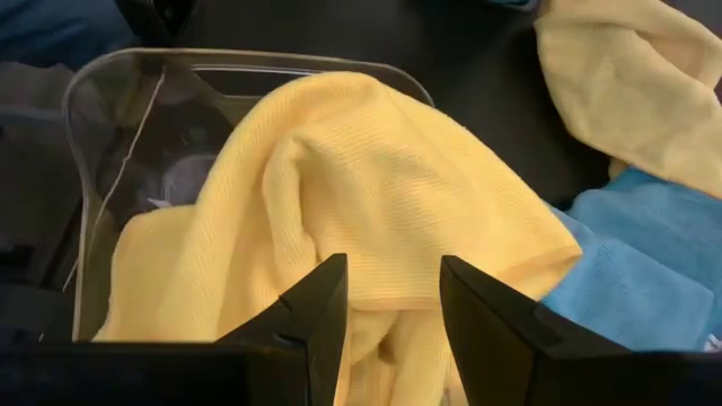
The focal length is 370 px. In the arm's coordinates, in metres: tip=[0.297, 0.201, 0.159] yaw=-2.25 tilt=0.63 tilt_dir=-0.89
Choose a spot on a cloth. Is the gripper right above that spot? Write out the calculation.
Cloth: at (640, 289)
Going straight down, the gripper lands at: (365, 279)
Gap right in the image ≈ 0.175 m
Gap up in the image ≈ -0.002 m
Image right, in the arm's axes = (cos(yaw), sin(yaw)) = (cos(-2.25), sin(-2.25)) = (-0.628, -0.778)
Image up, in the arm's axes = (-sin(yaw), cos(yaw)) = (0.778, -0.628)
Move = gap right * image right + gap up * image up = 0.175 * (-0.628, -0.778) + (-0.002) * (0.778, -0.628) = (-0.111, -0.135) m
New position = tip + move = (0.297, 0.201) + (-0.111, -0.135) = (0.186, 0.066) m
Distance to move = sqrt((-0.111)^2 + (-0.135)^2) = 0.175 m
Lined up (within 0.02 m)? 0.175 >= 0.02, so no
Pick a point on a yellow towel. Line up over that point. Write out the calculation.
Yellow towel: at (352, 174)
Going straight down, the gripper lands at: (365, 279)
Gap right in the image ≈ -0.010 m
Gap up in the image ≈ 0.043 m
Image right, in the arm's axes = (cos(yaw), sin(yaw)) = (cos(-2.25), sin(-2.25)) = (-0.628, -0.778)
Image up, in the arm's axes = (-sin(yaw), cos(yaw)) = (0.778, -0.628)
Move = gap right * image right + gap up * image up = -0.010 * (-0.628, -0.778) + 0.043 * (0.778, -0.628) = (0.040, -0.019) m
New position = tip + move = (0.297, 0.201) + (0.040, -0.019) = (0.337, 0.182) m
Distance to move = sqrt(0.040^2 + (-0.019)^2) = 0.044 m
Lined up to begin with (within 0.02 m)? 0.044 >= 0.02, so no
